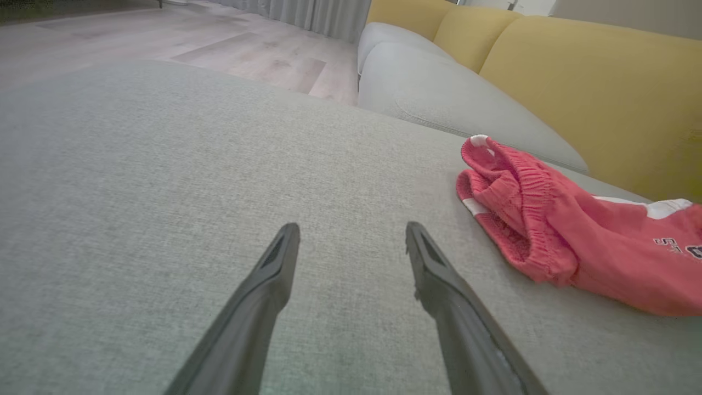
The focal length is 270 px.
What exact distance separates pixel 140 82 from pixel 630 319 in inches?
19.39

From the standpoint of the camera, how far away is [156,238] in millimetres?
142

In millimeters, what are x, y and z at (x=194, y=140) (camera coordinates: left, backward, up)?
(125, -212, 55)

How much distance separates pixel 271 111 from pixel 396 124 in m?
0.16

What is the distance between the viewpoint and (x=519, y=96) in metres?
1.06

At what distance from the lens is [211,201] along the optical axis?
0.17 m

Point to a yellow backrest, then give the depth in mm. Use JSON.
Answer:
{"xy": [576, 82], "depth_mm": 808}

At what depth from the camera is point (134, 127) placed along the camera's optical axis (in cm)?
20.8

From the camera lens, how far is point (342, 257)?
16.3 centimetres

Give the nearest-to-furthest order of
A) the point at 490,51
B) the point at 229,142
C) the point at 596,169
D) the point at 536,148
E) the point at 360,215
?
the point at 360,215, the point at 229,142, the point at 536,148, the point at 596,169, the point at 490,51

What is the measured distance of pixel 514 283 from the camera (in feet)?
0.60

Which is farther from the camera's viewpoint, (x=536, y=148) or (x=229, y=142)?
(x=536, y=148)

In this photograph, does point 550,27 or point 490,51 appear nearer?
point 550,27

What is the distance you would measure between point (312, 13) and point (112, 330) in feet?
12.16

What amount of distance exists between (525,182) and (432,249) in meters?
0.15

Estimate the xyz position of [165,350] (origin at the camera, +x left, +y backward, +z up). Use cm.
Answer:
(7.8, -11.0, -6.0)

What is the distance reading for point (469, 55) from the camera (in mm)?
1568

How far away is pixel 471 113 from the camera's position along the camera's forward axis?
0.62 m
